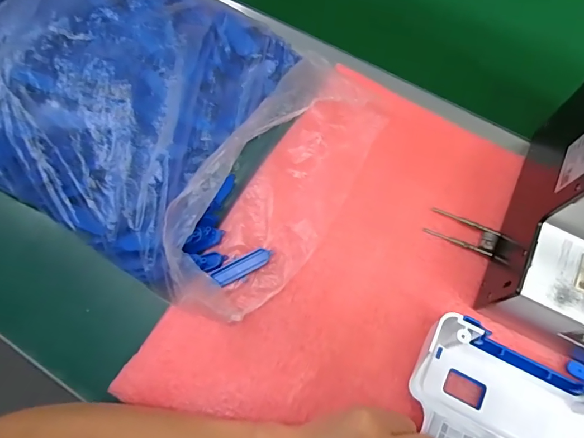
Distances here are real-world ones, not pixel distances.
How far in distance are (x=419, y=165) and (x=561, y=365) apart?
0.617ft

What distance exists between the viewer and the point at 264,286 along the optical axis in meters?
0.342

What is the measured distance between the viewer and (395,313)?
0.335 m

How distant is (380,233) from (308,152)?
3.94 inches

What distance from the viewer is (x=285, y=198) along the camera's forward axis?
36.1 cm

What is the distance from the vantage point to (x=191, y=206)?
0.338 metres

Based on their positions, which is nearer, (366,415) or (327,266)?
(366,415)

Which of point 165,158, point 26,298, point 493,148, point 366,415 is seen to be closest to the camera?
point 366,415

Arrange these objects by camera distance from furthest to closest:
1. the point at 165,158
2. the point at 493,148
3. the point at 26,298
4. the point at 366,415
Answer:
1. the point at 26,298
2. the point at 493,148
3. the point at 165,158
4. the point at 366,415

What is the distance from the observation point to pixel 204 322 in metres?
0.340

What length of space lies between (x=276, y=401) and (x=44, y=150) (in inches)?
10.41

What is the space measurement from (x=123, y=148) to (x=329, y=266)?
19.2 centimetres

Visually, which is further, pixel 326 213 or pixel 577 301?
pixel 326 213

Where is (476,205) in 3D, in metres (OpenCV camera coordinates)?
(0.160, -0.012, 0.356)

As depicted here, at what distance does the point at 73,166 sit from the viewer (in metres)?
0.337

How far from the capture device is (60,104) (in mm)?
347

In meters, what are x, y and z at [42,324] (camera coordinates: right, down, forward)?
(-0.449, 0.188, 0.792)

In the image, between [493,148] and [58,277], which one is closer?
[493,148]

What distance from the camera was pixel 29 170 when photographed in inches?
13.36

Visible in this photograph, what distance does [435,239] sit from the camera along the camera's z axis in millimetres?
348

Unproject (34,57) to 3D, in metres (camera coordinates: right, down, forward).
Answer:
(-0.215, -0.137, 0.353)

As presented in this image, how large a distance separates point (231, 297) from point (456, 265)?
185mm

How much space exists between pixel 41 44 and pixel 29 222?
0.354 meters
